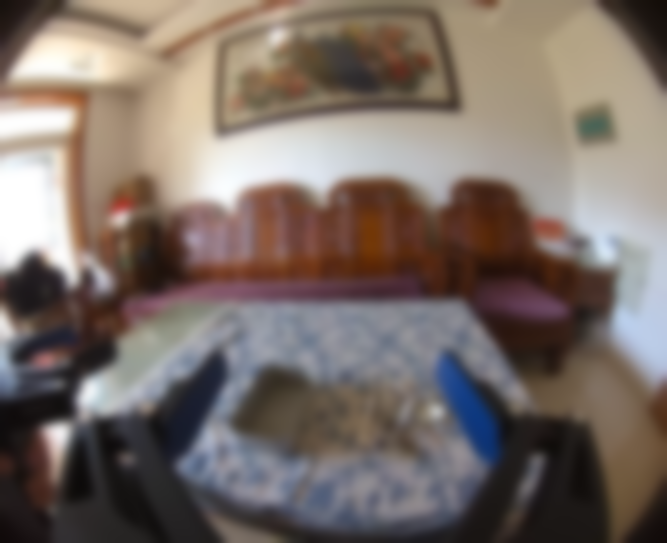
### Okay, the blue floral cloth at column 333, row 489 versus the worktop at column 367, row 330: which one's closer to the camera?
the blue floral cloth

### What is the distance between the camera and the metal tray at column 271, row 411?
about 478 millimeters

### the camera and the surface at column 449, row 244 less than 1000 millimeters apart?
no

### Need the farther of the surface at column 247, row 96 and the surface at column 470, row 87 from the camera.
the surface at column 247, row 96

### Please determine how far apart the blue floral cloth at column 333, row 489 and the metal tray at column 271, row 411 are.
about 223 millimeters

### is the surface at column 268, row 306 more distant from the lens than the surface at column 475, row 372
yes

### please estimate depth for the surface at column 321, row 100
about 1451 millimeters

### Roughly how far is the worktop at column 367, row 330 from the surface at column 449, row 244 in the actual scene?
about 1036 millimeters

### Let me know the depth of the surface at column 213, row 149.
about 1703 millimeters

